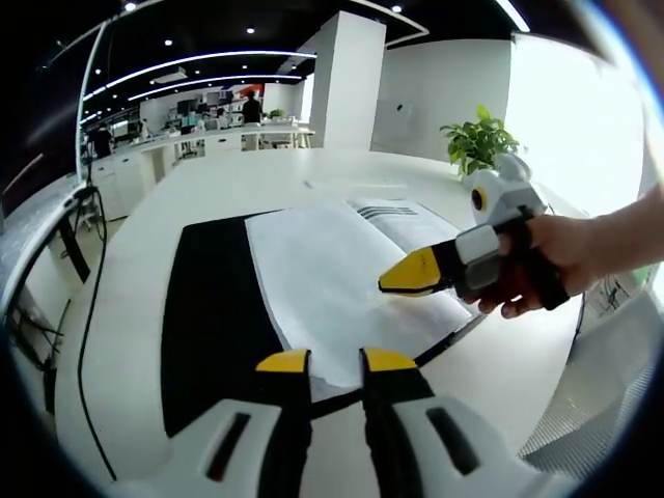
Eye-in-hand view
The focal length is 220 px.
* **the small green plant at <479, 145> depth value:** 649 millimetres
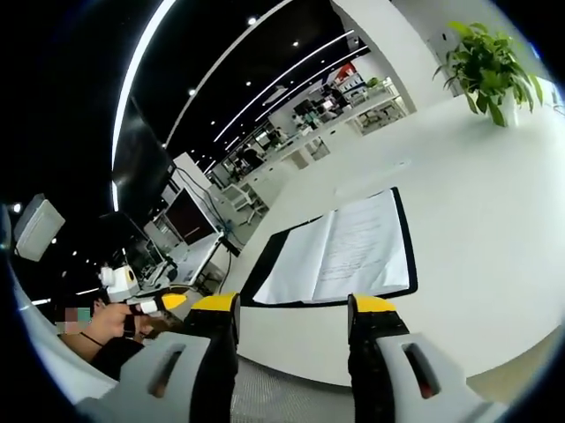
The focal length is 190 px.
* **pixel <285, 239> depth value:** 629 millimetres
